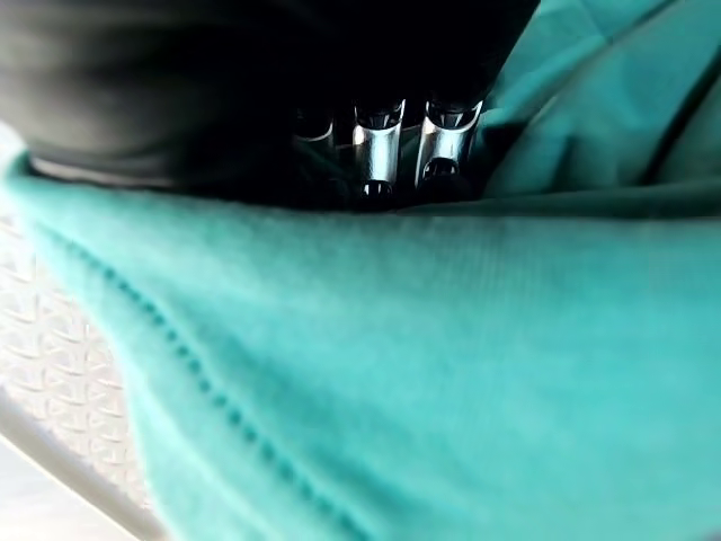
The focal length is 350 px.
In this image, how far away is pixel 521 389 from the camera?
6.5 cm

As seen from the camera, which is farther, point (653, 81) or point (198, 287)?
point (653, 81)

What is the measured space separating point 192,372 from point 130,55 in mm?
51

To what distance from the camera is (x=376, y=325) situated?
0.06 m

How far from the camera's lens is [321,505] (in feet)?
0.22

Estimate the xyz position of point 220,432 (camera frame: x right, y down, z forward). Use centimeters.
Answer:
(-2.3, 2.7, 6.8)

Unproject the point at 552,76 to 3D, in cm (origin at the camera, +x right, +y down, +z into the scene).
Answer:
(5.9, -5.9, 10.0)

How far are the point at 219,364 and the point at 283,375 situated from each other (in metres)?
0.01

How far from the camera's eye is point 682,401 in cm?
6.2

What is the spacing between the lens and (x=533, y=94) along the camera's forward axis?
101mm

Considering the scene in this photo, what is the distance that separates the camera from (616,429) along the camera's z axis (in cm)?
6.4

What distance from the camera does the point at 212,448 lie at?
6.8cm

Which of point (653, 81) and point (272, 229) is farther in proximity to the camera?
point (653, 81)

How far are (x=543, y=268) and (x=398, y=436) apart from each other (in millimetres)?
40

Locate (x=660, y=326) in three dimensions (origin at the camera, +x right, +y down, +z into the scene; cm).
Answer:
(5.6, 0.7, 6.2)

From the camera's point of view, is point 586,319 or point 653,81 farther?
point 653,81

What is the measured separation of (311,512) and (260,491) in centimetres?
1.0

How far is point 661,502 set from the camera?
0.06 metres

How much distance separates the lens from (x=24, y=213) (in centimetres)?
6.1

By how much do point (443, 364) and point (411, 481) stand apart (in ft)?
0.08

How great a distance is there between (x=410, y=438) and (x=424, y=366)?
0.56 inches
